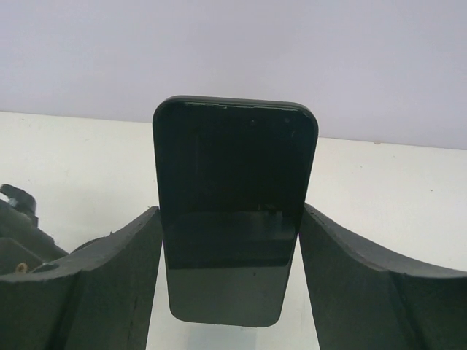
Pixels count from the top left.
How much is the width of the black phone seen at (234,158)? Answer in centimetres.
Around 6.9 centimeters across.
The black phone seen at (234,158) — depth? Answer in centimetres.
12.7 centimeters or so.
